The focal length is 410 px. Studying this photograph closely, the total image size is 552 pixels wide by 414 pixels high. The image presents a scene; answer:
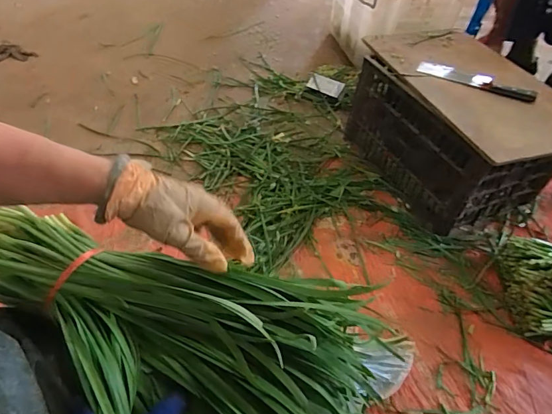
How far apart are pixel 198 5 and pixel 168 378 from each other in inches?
78.74

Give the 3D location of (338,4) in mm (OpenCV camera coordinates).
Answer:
(257, -855, 1733)

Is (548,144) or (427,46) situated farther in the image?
(427,46)

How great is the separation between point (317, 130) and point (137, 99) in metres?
0.650

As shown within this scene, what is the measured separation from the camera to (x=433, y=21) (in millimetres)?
1600

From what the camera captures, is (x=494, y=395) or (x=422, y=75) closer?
(x=494, y=395)

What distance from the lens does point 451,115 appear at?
0.941 m

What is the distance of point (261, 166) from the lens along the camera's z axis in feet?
3.802

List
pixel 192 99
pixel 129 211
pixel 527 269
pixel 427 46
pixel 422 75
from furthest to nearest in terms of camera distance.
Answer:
1. pixel 192 99
2. pixel 427 46
3. pixel 422 75
4. pixel 527 269
5. pixel 129 211

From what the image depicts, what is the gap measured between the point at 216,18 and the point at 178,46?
32.2 cm

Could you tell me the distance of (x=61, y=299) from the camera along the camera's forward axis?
38.7 cm

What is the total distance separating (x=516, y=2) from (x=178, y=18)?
4.448ft

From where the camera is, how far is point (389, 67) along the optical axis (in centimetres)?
111.9

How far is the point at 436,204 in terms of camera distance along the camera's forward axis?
106.8 centimetres

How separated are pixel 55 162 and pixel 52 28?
1.748 meters

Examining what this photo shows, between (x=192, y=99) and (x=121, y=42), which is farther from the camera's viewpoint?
(x=121, y=42)

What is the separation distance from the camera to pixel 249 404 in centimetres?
38.5

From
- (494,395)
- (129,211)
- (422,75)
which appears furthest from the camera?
(422,75)

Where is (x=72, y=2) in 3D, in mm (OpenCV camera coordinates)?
(-1029, -1034, 1944)

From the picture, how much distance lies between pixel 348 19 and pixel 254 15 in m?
0.512

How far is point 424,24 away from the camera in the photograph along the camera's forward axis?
5.029 ft

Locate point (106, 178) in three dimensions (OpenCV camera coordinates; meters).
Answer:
(-0.147, -0.025, 0.337)

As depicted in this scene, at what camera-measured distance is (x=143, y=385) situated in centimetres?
39.1
